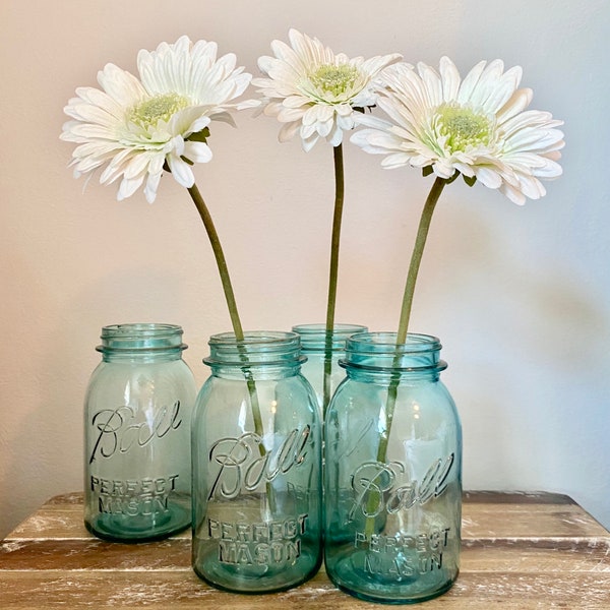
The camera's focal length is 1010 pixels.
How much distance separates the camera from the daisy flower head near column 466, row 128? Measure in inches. 25.8in
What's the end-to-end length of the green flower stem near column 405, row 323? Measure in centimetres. 24.4cm
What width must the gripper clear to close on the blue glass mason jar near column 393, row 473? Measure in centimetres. 9.2cm
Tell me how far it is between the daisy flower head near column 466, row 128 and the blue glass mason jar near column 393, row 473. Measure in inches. 9.3in
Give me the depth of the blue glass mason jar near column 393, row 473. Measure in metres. 0.691m
